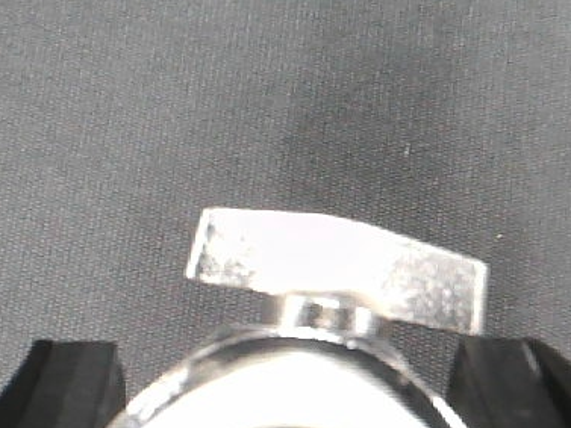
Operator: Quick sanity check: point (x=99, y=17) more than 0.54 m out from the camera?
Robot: no
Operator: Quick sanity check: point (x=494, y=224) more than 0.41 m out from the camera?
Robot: no
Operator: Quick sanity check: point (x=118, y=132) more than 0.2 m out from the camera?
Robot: yes
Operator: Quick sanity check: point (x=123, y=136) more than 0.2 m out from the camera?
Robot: yes
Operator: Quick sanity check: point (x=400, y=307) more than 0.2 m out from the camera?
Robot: no
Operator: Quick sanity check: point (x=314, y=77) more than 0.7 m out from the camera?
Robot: no
